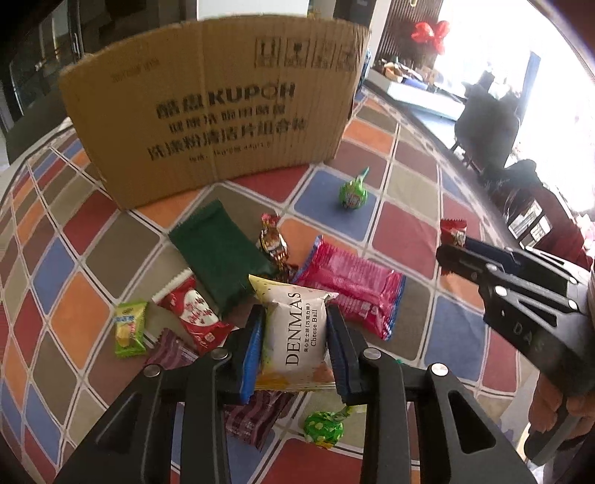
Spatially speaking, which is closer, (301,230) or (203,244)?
(203,244)

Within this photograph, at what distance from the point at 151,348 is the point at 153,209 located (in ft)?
0.408

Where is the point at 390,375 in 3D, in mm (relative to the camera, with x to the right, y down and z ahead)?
(32, 40, 63)

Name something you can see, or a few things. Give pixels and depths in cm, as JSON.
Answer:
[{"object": "green lollipop", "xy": [324, 428], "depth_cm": 10.0}, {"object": "pink wafer pack", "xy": [353, 290], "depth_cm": 14.8}, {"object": "dark green packet", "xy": [219, 253], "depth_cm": 15.3}, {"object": "gold-wrapped candy", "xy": [273, 242], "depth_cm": 15.6}, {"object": "brown cardboard box", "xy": [212, 112], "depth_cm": 13.2}, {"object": "small green candy", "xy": [129, 330], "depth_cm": 11.7}]

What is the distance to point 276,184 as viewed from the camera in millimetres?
208

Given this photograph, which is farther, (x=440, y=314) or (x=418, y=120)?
(x=418, y=120)

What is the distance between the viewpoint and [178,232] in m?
0.163

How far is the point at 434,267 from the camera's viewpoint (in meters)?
0.186

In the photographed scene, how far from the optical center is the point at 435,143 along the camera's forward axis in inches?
12.07

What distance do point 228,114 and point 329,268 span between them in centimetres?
13.4

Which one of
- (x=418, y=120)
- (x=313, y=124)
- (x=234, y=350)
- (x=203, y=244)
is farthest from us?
(x=418, y=120)

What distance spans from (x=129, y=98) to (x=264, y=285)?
146mm

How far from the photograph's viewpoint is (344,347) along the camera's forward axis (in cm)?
8.3

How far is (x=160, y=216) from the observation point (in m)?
0.178

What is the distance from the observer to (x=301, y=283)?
0.154 m

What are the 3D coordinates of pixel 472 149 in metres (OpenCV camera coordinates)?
(1.041, -0.607, 0.932)

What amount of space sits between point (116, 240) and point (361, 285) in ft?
0.691

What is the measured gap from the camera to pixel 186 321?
0.124 meters
